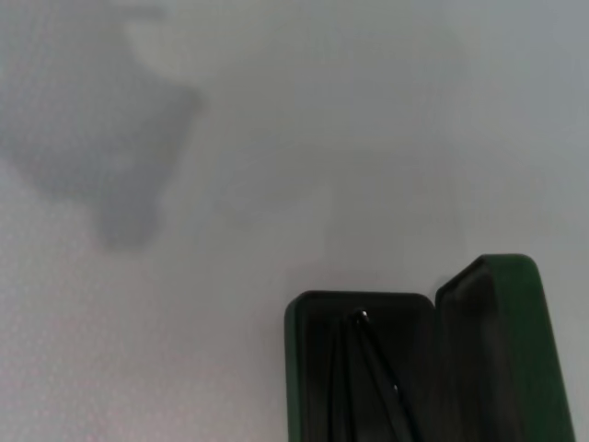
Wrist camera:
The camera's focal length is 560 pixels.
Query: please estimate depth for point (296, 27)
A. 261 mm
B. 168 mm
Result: A
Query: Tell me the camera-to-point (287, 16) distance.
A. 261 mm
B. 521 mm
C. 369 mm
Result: A
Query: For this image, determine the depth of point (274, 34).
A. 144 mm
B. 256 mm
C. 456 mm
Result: B
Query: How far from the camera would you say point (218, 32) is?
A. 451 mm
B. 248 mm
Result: B
